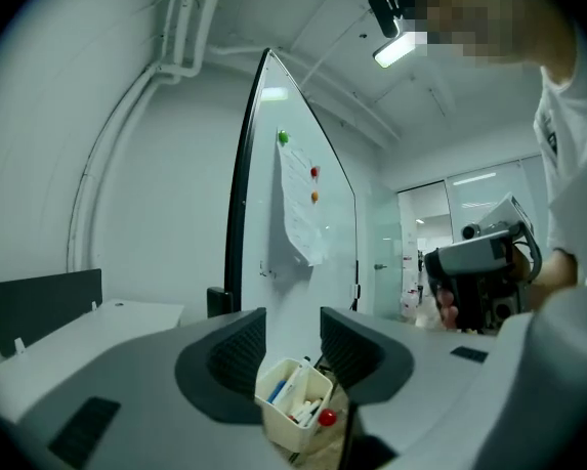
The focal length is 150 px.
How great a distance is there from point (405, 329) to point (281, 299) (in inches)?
9.25

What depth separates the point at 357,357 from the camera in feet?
0.21

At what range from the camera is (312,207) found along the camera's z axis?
0.42 m

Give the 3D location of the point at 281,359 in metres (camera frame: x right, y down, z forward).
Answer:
(-0.024, 0.246, 0.256)

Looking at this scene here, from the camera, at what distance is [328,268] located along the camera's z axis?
0.50 m

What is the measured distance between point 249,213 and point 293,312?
0.22 m

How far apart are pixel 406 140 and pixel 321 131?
3042mm

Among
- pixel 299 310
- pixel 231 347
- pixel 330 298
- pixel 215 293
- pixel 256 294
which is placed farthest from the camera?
pixel 330 298

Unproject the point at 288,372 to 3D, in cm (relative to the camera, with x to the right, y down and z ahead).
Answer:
(-1.0, 26.2, 23.9)

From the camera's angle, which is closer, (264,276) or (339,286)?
(264,276)

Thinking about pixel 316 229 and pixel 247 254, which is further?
pixel 316 229

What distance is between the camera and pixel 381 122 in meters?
2.10

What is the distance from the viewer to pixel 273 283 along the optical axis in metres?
0.26

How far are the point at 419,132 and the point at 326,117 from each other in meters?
1.83

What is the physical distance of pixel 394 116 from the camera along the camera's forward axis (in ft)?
6.86

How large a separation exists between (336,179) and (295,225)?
51.1 cm

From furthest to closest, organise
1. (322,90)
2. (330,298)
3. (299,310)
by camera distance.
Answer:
(322,90), (330,298), (299,310)

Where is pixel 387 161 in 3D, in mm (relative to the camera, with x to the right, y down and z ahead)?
(1892, -1475, 2638)

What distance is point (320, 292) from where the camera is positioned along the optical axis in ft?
1.41

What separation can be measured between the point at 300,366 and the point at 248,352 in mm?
255

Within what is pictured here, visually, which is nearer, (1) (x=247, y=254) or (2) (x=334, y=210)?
(1) (x=247, y=254)

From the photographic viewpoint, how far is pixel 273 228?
10.59 inches

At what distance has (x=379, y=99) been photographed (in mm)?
1842
